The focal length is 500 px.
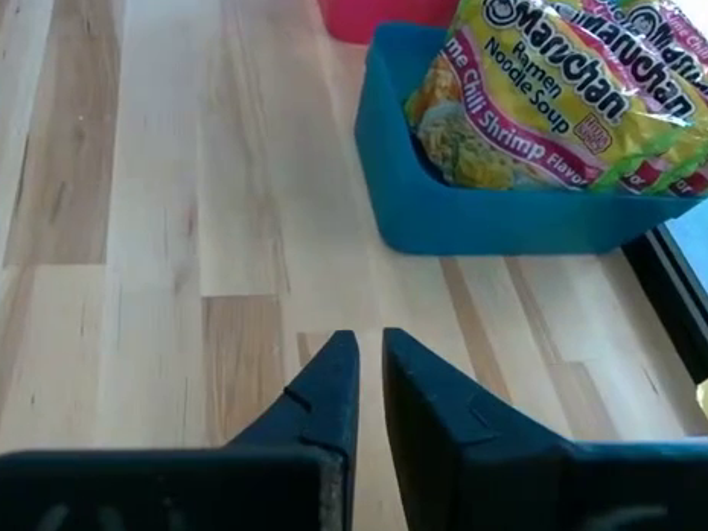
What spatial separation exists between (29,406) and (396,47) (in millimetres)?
268

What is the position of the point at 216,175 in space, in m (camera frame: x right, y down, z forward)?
(-0.078, -0.051, 0.275)

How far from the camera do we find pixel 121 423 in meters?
0.195

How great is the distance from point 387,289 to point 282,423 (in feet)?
0.678

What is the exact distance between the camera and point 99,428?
0.630 feet

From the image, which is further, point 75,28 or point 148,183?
point 75,28

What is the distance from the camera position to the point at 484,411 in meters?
0.069

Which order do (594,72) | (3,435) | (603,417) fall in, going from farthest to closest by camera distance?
1. (603,417)
2. (594,72)
3. (3,435)

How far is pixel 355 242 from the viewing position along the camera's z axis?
279 mm

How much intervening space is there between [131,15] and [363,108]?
0.175 metres

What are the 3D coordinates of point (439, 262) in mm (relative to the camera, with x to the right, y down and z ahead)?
(49, -2, 289)

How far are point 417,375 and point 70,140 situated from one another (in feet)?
0.845

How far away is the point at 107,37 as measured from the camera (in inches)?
12.13

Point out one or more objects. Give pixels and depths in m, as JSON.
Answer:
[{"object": "blue bin", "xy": [516, 218], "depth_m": 0.268}]

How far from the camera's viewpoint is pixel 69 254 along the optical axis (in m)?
0.226

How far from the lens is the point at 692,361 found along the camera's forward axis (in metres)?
0.297

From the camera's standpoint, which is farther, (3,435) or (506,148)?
(506,148)

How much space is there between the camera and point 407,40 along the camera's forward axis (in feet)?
0.976
